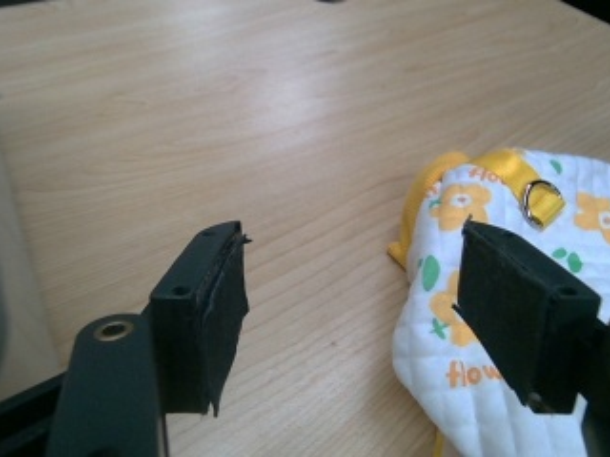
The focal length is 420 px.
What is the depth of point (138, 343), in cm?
6.3
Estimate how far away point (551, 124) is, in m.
0.32
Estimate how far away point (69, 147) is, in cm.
26.2
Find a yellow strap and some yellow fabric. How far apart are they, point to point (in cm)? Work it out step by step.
Yellow strap: pixel (536, 195), depth ≈ 19.1 cm
Yellow fabric: pixel (422, 185), depth ≈ 21.2 cm
Offset across the image ≈ 4.8 cm
Depth offset = 21.2 - 19.1 = 2.1 cm
Straight-line distance = sqrt(offset across the image^2 + depth offset^2) = sqrt(4.8^2 + 2.1^2) = 5.2 cm
